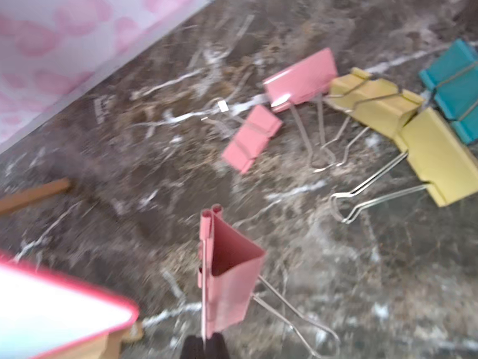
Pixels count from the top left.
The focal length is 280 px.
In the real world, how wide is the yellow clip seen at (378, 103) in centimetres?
Looks like 3.2 cm.
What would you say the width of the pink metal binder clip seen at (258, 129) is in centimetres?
Approximately 2.6 cm.
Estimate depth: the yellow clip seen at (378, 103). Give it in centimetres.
The camera is 17.6 cm from the yellow clip seen at (378, 103).
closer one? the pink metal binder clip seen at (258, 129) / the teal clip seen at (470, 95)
The teal clip, I think.
